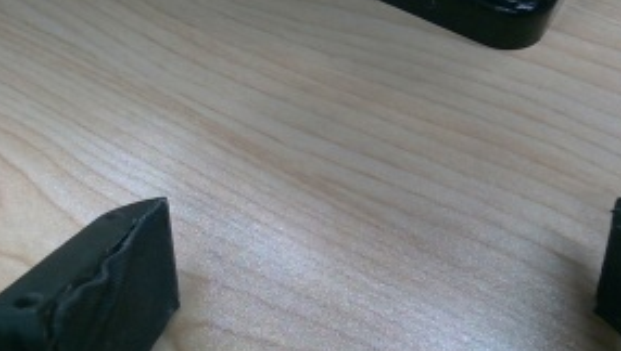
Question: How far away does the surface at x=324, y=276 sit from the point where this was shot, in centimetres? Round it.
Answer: 10 cm.

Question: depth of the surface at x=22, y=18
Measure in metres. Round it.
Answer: 0.14 m.

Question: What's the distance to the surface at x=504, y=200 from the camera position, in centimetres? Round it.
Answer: 10 cm.

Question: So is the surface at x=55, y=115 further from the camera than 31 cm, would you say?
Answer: No.

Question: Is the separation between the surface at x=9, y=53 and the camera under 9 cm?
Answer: No.

